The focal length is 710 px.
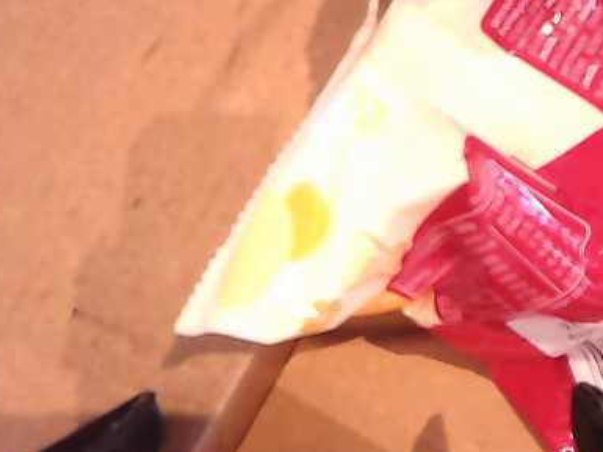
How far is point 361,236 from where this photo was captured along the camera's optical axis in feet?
0.358

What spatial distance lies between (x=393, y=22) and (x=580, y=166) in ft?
0.138

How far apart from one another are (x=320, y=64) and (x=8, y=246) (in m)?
0.066

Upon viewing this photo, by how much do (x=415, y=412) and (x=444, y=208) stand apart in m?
0.080

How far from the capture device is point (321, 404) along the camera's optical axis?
0.589ft

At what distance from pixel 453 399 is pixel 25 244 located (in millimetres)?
106

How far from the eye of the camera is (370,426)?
0.583 ft

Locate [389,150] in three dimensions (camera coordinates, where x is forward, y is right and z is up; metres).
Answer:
(0.110, 0.014, 0.012)

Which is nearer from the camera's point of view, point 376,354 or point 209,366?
point 209,366

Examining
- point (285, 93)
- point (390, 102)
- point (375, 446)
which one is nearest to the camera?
point (390, 102)

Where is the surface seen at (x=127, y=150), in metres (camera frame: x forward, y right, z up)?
(0.133, -0.032, 0.014)

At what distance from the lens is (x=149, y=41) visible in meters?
0.134

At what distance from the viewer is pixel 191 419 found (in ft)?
0.416

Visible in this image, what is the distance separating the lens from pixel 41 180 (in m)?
0.135

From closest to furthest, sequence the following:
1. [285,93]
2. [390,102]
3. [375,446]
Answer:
1. [390,102]
2. [285,93]
3. [375,446]

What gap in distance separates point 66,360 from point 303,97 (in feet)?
0.211

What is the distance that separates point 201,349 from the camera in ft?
0.418

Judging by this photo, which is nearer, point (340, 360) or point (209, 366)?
point (209, 366)

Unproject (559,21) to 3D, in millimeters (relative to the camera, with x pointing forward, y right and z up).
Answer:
(115, 42, 33)

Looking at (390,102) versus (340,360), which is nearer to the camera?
(390,102)

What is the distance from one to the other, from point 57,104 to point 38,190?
16 mm

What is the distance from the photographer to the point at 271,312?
111 millimetres

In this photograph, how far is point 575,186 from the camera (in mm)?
122
